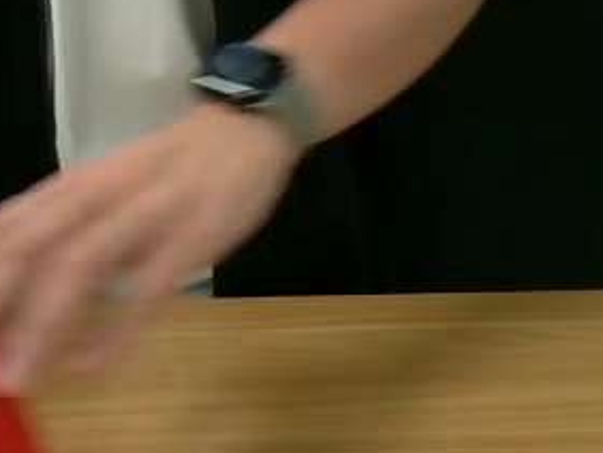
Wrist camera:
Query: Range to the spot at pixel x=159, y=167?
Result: 353mm.
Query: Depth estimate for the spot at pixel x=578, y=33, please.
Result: 793mm.
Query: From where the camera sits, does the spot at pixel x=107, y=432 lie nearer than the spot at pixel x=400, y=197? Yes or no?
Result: Yes.
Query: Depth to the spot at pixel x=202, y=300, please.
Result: 651mm.
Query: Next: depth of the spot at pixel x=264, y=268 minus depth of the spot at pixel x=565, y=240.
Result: -149mm.
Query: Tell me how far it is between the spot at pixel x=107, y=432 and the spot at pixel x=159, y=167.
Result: 195mm.
